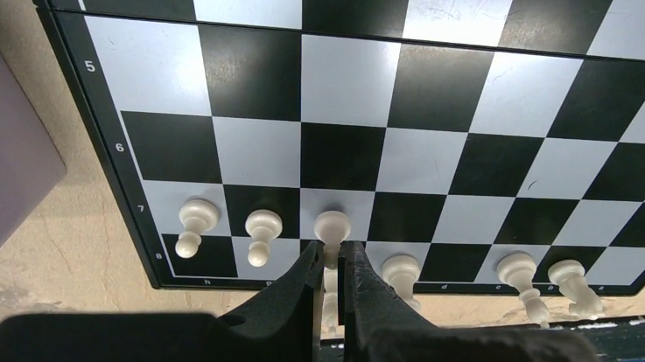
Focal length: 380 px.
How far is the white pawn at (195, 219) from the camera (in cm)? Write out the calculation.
Actual size ≈ 2.3 cm
Edge pixels: (175, 249), (208, 202)
Size in pixels = √((208 - 175)² + (249 - 202)²) = 57 px
Distance = focal length × actual size / size in pixels = 380 × 2.3 / 57 = 15.3 cm
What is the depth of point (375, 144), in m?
0.14
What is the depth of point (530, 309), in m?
0.17
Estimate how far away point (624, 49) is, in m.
0.12
